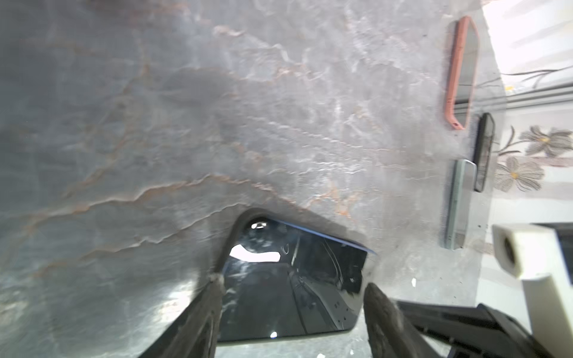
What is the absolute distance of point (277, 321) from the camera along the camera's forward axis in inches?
5.44

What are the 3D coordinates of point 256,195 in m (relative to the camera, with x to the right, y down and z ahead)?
(-0.023, 0.011, 0.127)

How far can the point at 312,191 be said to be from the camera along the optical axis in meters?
0.154

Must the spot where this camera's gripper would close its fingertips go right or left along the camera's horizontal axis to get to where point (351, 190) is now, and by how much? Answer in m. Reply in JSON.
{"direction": "right", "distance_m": 0.054}

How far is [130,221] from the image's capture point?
9.1 centimetres

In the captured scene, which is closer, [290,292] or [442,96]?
[290,292]

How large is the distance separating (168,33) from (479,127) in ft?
1.815

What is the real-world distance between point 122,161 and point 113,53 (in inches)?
1.66

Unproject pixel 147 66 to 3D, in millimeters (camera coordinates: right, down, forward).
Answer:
(-66, -46, 90)

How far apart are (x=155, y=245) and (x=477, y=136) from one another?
0.559 m

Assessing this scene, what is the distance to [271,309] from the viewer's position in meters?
0.134

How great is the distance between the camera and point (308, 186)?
0.151 meters

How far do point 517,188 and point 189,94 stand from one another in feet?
2.800

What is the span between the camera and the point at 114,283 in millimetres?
89

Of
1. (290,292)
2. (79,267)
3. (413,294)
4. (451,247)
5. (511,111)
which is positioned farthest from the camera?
(511,111)

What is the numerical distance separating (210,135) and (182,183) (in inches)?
1.08

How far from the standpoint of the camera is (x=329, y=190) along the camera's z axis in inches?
6.53

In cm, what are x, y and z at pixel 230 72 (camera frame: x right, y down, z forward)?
(-3.5, -5.4, 11.2)

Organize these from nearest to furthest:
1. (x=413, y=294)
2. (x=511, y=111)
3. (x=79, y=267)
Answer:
1. (x=79, y=267)
2. (x=413, y=294)
3. (x=511, y=111)

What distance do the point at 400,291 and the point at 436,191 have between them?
14.7cm

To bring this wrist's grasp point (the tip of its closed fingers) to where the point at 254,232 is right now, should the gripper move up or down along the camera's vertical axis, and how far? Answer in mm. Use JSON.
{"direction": "up", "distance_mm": 18}

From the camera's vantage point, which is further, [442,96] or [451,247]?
[451,247]

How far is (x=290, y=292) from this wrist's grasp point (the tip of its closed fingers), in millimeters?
55

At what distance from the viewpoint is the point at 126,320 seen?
0.304 ft

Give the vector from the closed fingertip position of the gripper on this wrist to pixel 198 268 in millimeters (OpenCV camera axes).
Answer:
(-51, -4, 15)

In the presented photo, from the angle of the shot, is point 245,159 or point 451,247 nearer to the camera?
point 245,159

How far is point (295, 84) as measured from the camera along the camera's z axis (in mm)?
138
